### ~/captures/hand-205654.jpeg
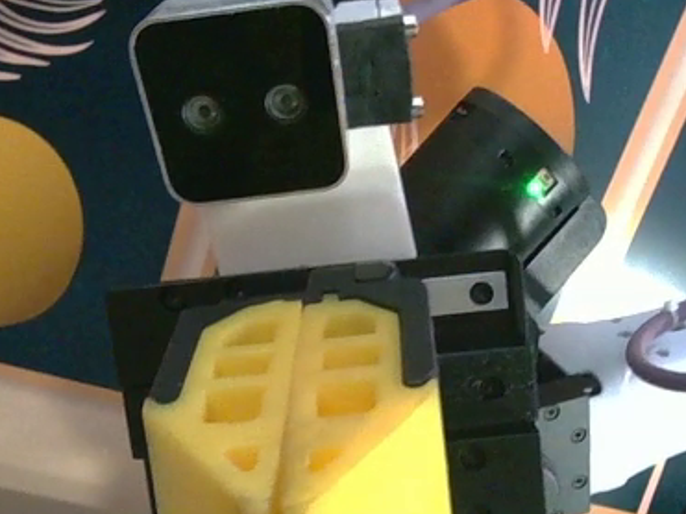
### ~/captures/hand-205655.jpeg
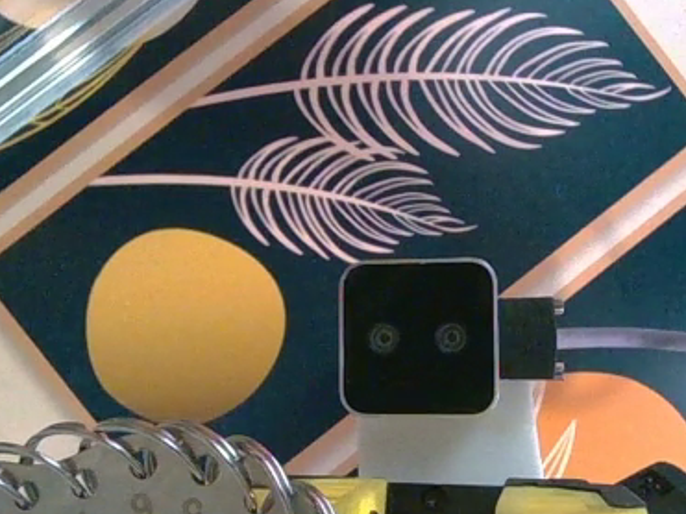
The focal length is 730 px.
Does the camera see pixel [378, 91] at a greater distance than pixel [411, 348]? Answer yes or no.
Yes.
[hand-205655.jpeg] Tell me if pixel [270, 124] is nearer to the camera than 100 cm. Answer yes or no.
Yes.
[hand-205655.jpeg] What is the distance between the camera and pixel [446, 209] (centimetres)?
Depth: 67.1 cm.
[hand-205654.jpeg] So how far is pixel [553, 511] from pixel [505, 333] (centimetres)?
Approximately 12.5 cm.
